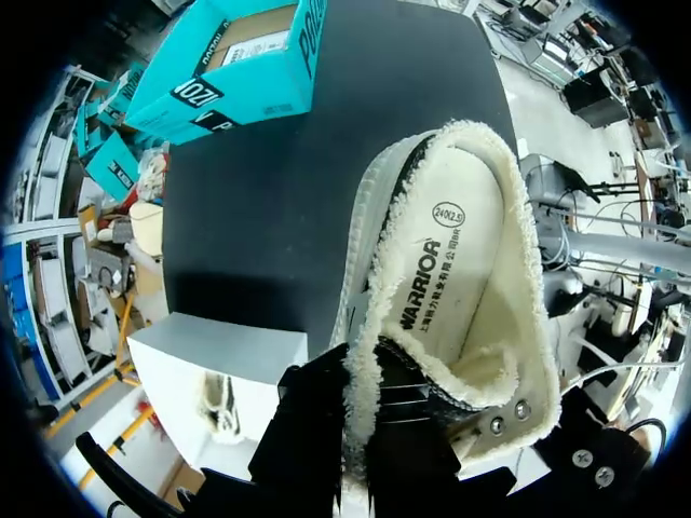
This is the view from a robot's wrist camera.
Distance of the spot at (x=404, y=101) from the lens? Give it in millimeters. around 296 millimeters
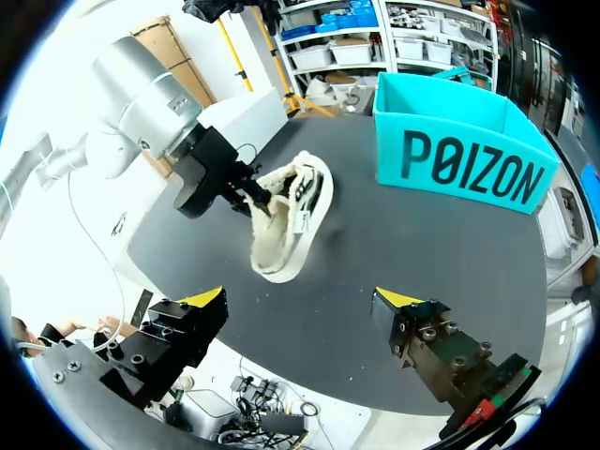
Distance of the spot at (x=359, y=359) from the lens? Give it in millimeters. around 208 millimeters
